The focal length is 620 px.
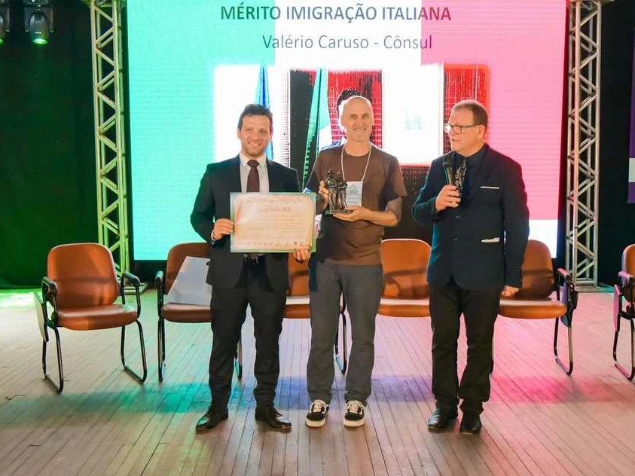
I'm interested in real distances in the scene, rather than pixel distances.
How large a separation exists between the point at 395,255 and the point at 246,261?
181cm

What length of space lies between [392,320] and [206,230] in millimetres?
3435

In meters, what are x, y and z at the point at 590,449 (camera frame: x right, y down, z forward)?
(1.38, 1.07, 3.14)

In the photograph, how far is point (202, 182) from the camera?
334cm

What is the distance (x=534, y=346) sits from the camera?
5.19m

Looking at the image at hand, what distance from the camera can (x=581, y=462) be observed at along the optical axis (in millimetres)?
2978

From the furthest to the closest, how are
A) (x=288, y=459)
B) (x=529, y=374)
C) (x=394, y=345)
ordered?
(x=394, y=345)
(x=529, y=374)
(x=288, y=459)

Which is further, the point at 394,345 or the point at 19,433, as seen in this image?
the point at 394,345

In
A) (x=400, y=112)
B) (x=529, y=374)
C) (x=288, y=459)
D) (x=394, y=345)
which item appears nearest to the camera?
(x=288, y=459)

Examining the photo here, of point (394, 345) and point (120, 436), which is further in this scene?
point (394, 345)

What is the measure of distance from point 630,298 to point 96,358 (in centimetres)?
395

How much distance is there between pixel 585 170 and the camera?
25.9ft

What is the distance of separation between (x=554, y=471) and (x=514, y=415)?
2.39 ft

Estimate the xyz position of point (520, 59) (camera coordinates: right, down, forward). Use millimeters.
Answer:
(2411, -2129, 7398)

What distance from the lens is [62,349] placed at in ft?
16.9

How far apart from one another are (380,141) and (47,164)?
13.9 feet

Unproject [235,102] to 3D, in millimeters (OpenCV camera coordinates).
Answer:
(-979, -1621, 7420)

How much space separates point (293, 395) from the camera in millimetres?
3963

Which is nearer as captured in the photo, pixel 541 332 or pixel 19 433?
pixel 19 433

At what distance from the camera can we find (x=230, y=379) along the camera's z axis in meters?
3.41

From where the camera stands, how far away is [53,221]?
8076mm

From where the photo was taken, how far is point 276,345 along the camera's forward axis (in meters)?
3.42

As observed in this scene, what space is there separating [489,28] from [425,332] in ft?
12.6
